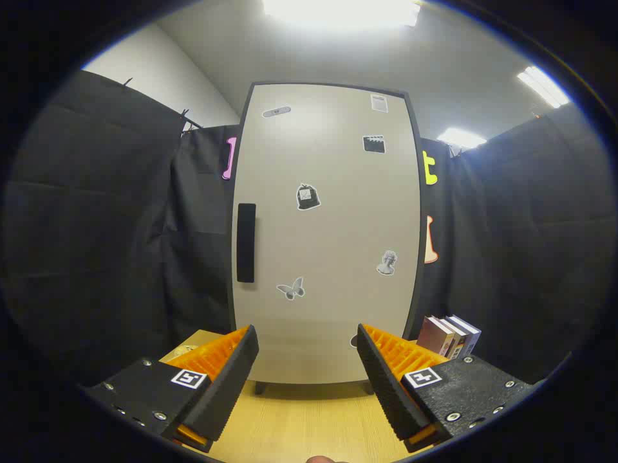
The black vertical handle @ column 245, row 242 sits 36.5 centimetres from the camera.
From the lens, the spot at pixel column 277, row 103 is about 37.5 centimetres away.
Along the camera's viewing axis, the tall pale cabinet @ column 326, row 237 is 37.2 centimetres out.
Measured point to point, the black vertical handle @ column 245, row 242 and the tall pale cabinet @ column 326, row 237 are 14.4 centimetres apart.
